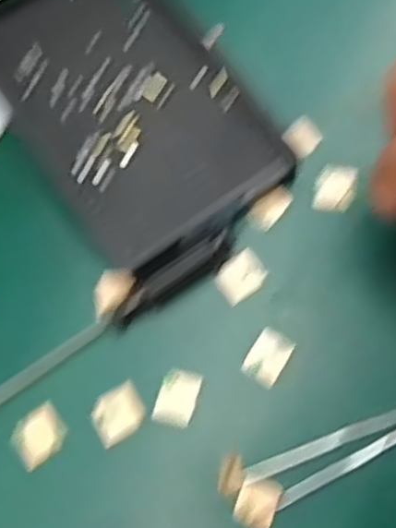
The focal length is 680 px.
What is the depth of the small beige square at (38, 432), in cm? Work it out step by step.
Edges: (16, 452), (63, 421)
Real size ≈ 2.2 cm
Apparent size = √((63 - 16)² + (452 - 421)²) = 56 px
Distance = focal length · real size / apparent size = 680 · 2.2 / 56 = 26.7 cm
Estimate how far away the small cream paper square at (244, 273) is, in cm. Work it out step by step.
Edges: (220, 291), (261, 262)
Real size ≈ 2.2 cm
Apparent size = √((261 - 220)² + (291 - 262)²) = 50 px
Distance = focal length · real size / apparent size = 680 · 2.2 / 50 = 29.9 cm
